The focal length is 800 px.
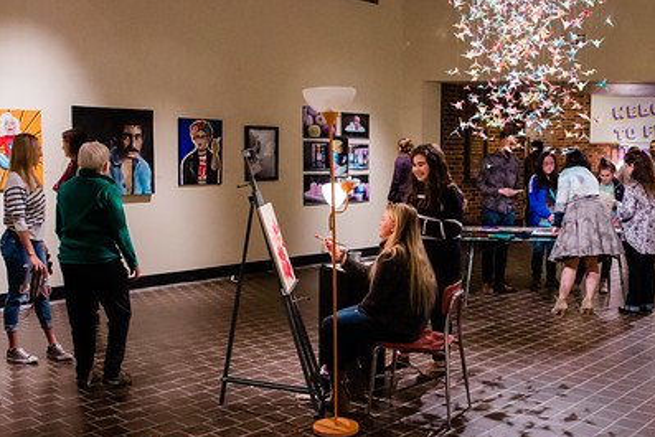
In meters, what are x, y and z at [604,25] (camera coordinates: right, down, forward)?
(4.27, -2.97, 12.07)

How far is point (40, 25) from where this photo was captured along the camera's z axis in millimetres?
8222

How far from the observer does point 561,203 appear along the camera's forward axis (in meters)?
8.04

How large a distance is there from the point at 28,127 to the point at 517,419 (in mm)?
5754

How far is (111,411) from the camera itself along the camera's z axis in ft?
16.2

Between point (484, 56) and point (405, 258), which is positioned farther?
point (484, 56)

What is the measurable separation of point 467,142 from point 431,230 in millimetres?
8221

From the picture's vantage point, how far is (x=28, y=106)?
26.8 feet

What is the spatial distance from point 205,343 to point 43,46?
3625 millimetres

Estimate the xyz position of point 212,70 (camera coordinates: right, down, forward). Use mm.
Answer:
(-1381, -1789, 9853)

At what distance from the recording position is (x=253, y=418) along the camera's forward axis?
4.80m

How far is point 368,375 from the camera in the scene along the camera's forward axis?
511cm

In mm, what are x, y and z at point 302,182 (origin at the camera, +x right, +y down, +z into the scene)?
(-337, -506, 11281)

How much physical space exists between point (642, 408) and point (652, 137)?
11225mm

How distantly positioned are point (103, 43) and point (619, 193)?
21.7ft

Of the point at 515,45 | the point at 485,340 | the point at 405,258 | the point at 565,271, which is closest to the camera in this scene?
the point at 405,258

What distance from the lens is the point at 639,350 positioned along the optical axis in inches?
248

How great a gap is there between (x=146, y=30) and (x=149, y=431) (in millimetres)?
5686

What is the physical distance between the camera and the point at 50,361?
608 cm

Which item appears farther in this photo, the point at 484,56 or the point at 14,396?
the point at 484,56

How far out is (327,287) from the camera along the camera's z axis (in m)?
5.18

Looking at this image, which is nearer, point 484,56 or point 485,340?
point 485,340

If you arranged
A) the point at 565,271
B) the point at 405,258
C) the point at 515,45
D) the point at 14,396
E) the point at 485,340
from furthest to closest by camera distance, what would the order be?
the point at 515,45 → the point at 565,271 → the point at 485,340 → the point at 14,396 → the point at 405,258
